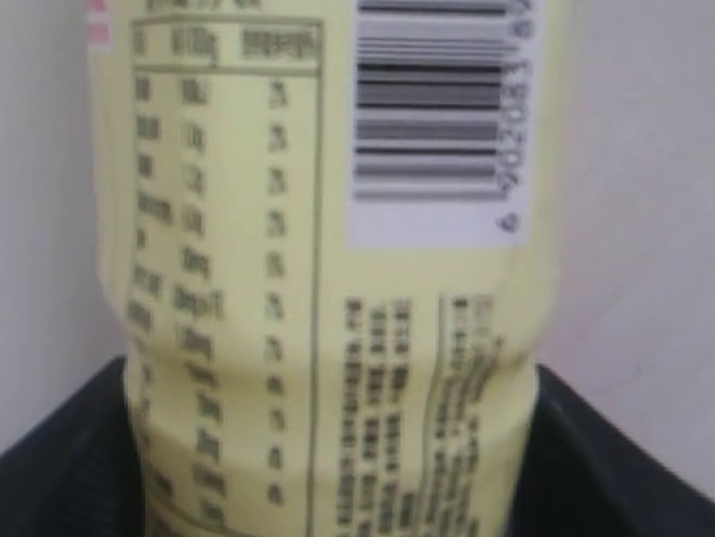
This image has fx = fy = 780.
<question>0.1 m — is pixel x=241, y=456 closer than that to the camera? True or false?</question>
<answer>True.</answer>
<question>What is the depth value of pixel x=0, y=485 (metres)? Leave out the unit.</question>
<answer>0.078</answer>
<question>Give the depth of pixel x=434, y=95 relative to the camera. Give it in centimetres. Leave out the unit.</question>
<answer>7.3</answer>
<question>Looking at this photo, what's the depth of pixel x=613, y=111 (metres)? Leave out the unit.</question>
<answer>0.131</answer>
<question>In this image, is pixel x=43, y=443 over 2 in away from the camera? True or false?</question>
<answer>True.</answer>
